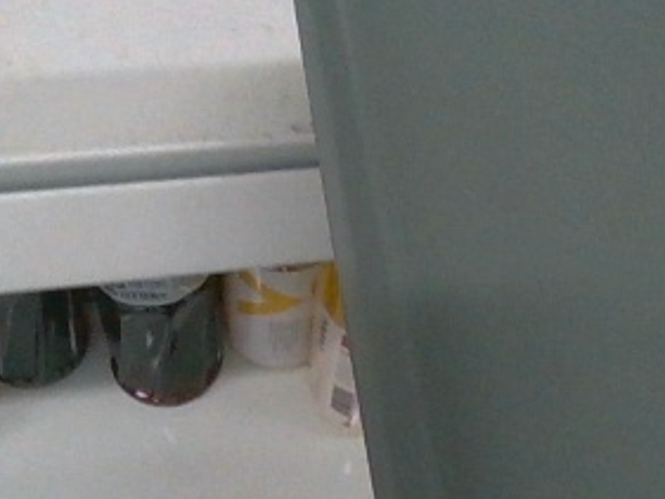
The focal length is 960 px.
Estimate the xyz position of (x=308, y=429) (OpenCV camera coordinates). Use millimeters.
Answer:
(-15, 104, 545)

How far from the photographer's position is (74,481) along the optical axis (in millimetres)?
518

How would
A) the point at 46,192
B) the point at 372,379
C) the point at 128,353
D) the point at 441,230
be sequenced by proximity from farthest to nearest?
the point at 128,353
the point at 46,192
the point at 441,230
the point at 372,379

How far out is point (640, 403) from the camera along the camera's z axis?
0.372ft

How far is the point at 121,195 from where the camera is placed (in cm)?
25.4

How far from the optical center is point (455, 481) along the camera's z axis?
0.346ft

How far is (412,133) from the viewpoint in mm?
132

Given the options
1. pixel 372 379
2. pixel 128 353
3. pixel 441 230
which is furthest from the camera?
pixel 128 353

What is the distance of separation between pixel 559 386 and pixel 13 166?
0.18m

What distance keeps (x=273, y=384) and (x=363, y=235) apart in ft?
1.49

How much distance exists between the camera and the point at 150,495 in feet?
1.69

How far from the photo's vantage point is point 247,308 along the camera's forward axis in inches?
20.47

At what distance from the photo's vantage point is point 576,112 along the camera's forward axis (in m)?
0.14

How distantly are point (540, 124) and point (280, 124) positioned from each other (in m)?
0.14

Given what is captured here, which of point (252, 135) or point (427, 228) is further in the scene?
point (252, 135)

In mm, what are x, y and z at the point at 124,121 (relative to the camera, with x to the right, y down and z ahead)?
(-57, -35, 263)

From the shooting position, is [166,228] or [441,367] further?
[166,228]

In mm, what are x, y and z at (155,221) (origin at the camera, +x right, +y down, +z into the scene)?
(-49, -8, 261)

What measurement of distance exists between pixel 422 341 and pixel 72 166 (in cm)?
16.4

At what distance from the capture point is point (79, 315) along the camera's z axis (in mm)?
548

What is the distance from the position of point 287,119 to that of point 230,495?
309mm

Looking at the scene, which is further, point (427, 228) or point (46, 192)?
point (46, 192)

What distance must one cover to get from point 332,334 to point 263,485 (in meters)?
0.10
